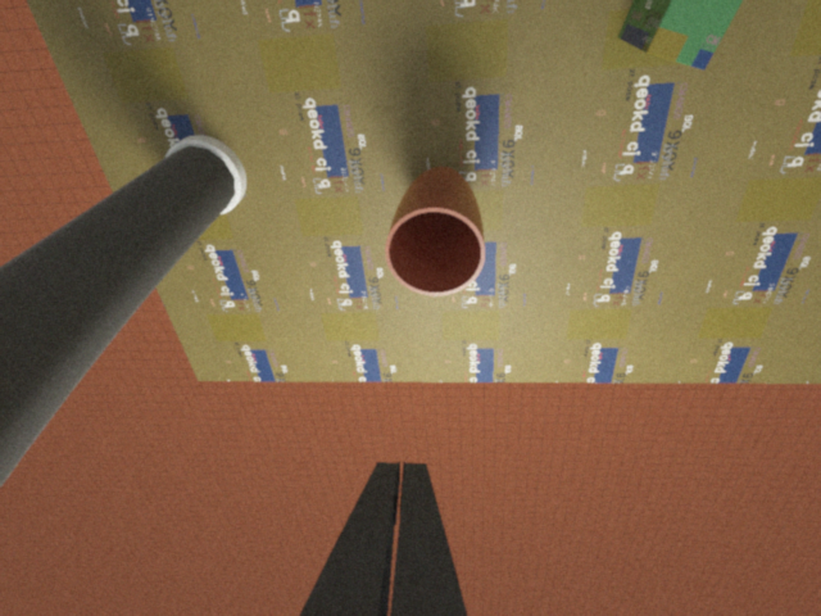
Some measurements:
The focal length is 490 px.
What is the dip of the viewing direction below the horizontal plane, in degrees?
54
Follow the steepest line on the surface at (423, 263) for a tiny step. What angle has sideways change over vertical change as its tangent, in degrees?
2
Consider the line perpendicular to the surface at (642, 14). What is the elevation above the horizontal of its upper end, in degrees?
0
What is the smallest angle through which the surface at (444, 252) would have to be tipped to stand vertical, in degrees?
5
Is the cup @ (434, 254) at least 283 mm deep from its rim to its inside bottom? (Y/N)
N
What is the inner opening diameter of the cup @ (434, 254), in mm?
85
